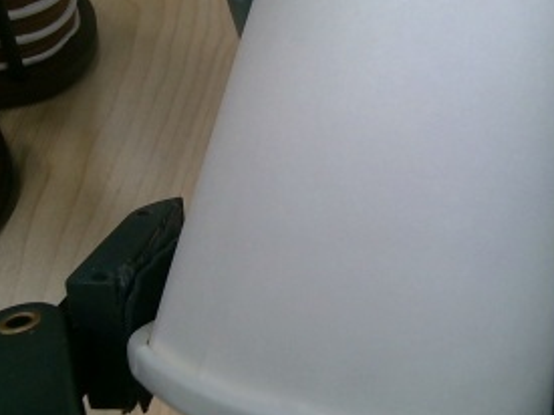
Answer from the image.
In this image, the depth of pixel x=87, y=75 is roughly 24.6 cm.
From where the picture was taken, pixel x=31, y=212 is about 20.1 cm away.
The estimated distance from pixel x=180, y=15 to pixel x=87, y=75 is 7.9 cm.
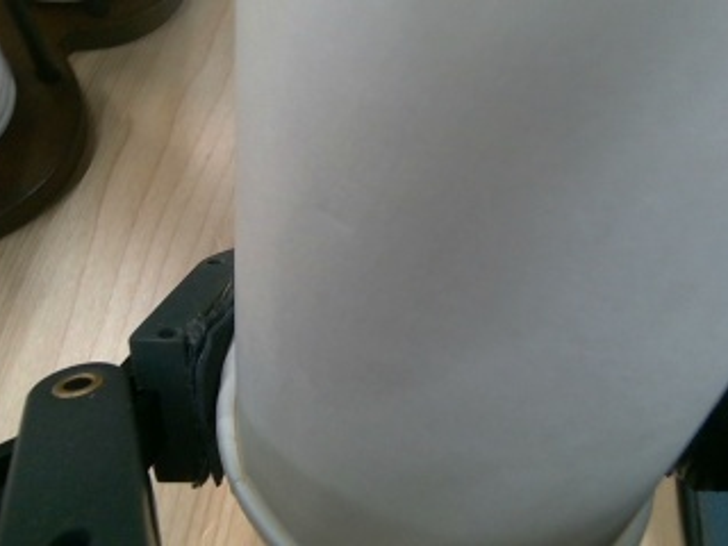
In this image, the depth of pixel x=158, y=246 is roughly 18.7 cm.
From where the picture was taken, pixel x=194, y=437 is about 7.7 cm away.
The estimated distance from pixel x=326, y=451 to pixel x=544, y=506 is 3.0 cm.
